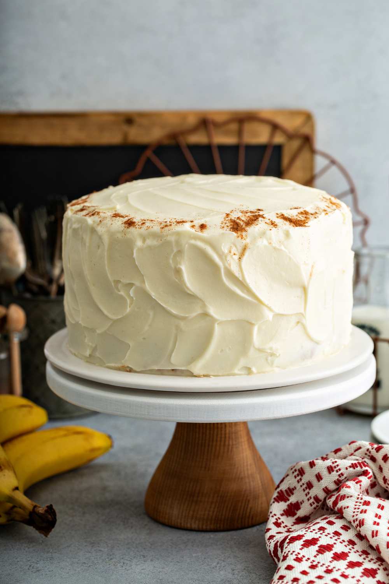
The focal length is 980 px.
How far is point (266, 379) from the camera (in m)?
0.74
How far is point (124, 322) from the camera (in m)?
0.77
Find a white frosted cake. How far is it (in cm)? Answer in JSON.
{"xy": [207, 275], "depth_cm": 74.1}
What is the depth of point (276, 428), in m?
1.11
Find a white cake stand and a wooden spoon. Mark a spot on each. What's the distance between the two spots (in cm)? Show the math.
White cake stand: at (210, 427), depth ≈ 85.5 cm
Wooden spoon: at (14, 344), depth ≈ 109.4 cm
Gap in the image plane ≈ 22.3 cm
Depth gap = 109.4 - 85.5 = 23.9 cm
Straight-line distance = √(gap in the image plane² + depth gap²) = √(22.3² + 23.9²) = 32.7 cm
